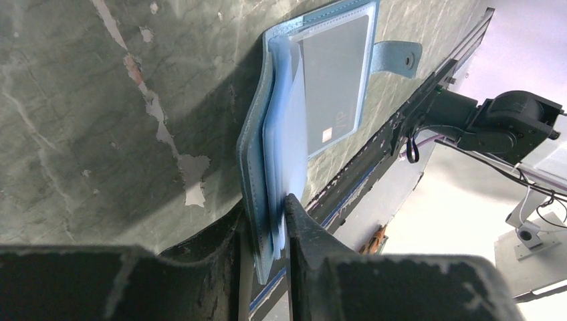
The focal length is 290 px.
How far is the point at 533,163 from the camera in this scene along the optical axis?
1.166 ft

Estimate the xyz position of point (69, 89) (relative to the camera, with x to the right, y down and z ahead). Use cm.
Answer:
(-6.4, -2.2, 8.5)

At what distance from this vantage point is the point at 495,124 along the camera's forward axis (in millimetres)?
361

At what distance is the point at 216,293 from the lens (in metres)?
0.060

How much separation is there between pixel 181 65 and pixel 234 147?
56 millimetres

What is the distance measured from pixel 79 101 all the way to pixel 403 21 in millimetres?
253

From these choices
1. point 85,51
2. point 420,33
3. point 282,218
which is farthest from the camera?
point 420,33

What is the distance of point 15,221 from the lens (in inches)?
3.57

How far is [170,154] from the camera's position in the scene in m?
0.125

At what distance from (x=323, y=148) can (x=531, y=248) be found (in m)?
0.835

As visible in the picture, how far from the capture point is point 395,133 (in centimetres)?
39.0

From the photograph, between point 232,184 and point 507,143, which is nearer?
point 232,184

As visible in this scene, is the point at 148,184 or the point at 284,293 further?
the point at 284,293

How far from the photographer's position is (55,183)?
9.4 centimetres

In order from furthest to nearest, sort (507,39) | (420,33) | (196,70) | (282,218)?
(507,39), (420,33), (282,218), (196,70)

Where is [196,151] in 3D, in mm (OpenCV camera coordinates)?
(-41, -5, 136)

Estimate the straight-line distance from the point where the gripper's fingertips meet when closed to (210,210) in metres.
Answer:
0.040

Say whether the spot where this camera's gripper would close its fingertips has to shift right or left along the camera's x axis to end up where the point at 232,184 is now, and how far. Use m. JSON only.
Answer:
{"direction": "left", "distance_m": 0.024}

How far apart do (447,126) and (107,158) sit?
427 millimetres

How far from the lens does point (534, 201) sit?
710 millimetres

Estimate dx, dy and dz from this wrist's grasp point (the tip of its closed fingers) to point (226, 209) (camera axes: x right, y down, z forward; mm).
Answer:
(-29, 12, 28)

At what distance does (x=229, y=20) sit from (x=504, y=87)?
0.713 metres

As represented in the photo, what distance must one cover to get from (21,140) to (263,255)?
0.096 metres

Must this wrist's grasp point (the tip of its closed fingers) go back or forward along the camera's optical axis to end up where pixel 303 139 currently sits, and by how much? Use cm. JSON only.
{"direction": "forward", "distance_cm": 2.8}

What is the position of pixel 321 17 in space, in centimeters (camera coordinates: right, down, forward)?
(2.1, -7.7, 15.3)

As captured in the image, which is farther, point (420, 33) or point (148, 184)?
point (420, 33)

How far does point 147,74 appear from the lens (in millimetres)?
101
